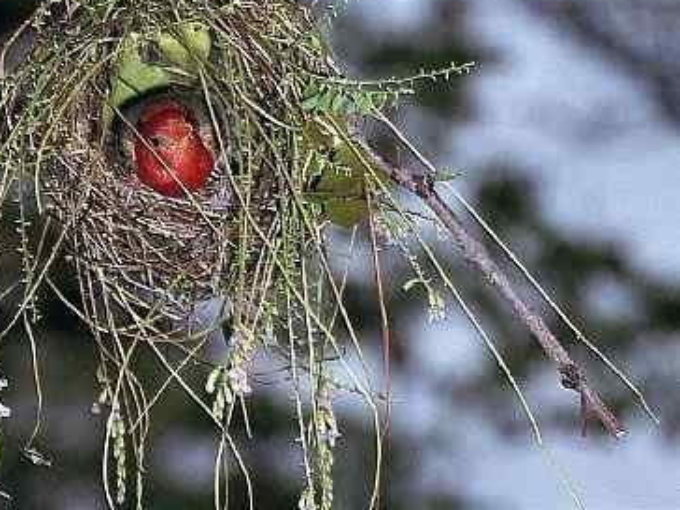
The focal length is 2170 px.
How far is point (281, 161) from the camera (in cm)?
72.0
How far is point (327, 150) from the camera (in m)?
0.721
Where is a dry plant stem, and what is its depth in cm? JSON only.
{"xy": [507, 292], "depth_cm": 67.9}
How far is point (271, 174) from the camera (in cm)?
73.6
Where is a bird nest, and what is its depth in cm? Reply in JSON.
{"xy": [180, 60], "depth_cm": 74.8}
